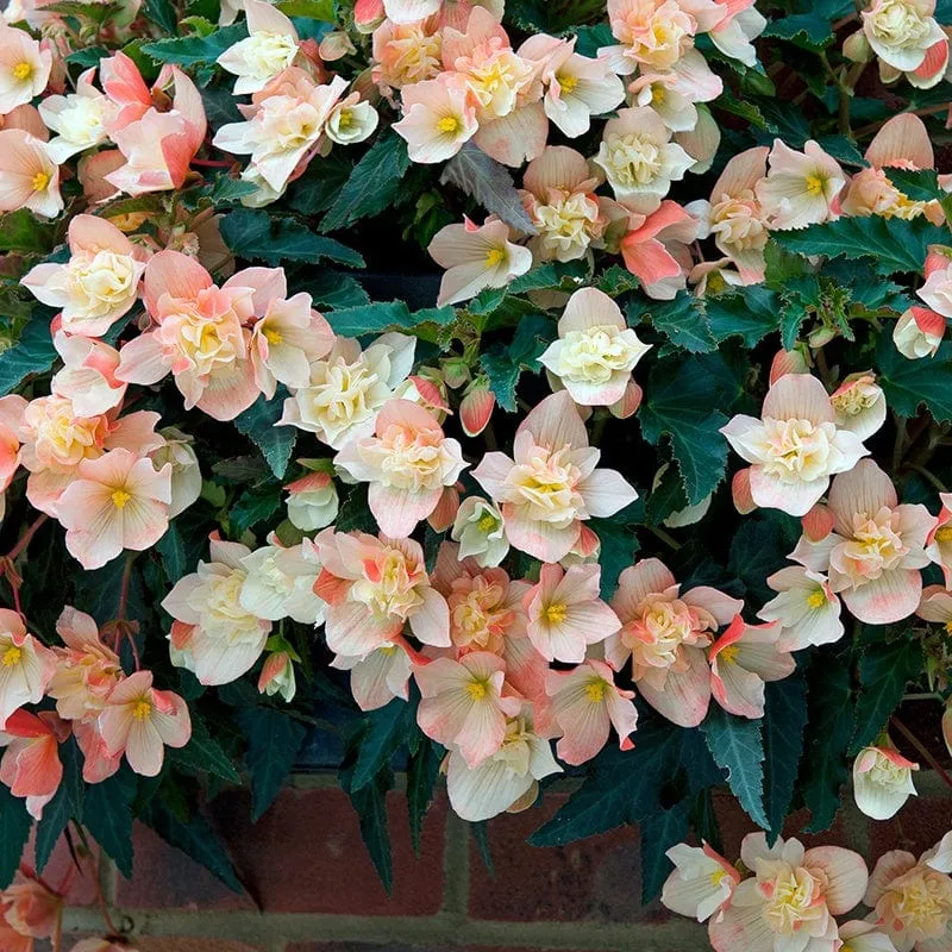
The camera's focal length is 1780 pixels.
1. Tell me the distance from the viewpoint to the red brick at (332, 857).
(a) 141.9 centimeters
(b) 89.2 centimeters
b
